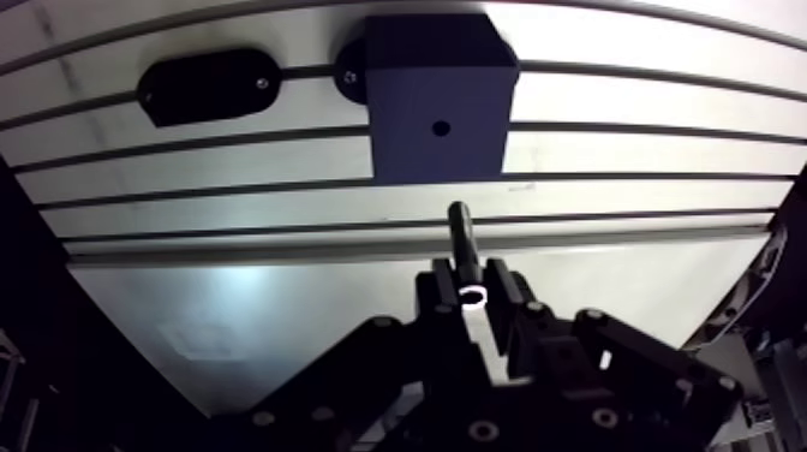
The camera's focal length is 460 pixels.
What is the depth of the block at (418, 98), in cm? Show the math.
Actual size ≈ 7.4 cm
Edges: (365, 100), (513, 95)
Apparent size = √((513 − 365)² + (100 − 95)²) = 148 px
Distance = focal length × actual size ÷ apparent size = 460 × 7.4 ÷ 148 = 23.0 cm
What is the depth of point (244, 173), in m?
0.346
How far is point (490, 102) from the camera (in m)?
0.223
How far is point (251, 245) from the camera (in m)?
0.411
